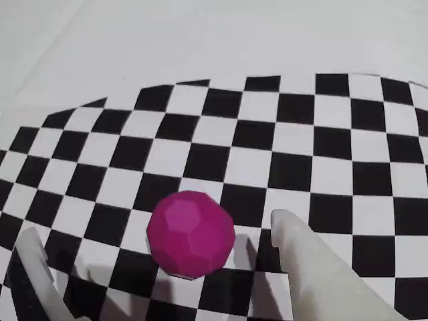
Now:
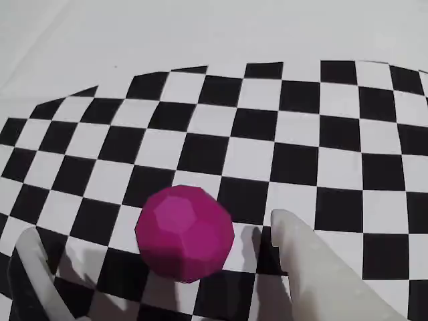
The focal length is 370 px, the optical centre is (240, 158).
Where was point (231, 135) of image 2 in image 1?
[232, 145]
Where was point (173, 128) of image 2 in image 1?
[179, 138]
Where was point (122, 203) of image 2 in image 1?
[133, 208]
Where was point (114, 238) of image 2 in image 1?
[125, 239]
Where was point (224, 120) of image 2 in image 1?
[225, 131]
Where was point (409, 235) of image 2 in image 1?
[395, 236]
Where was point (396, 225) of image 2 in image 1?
[383, 227]
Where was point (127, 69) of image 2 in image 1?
[133, 81]
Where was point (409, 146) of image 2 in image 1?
[397, 154]
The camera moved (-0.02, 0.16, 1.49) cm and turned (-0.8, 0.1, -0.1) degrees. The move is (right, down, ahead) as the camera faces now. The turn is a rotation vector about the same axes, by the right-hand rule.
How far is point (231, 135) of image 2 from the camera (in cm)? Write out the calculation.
Same point in image 1: (232, 145)
Lens distortion: small
With the camera's turn undone = (232, 145) rotated by (0.8, -0.1, 0.1) degrees = (231, 140)
Disparity in y = 140 − 135 = 5 px, too small to triangulate
Depth by eye ≈ 16.6 cm
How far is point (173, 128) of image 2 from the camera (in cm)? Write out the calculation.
Same point in image 1: (179, 138)
Lens distortion: small
With the camera's turn undone = (179, 138) rotated by (0.8, -0.1, 0.1) degrees = (178, 133)
Disparity in x = 178 − 173 = 5 px, too small to triangulate
Depth by eye ≈ 17.0 cm
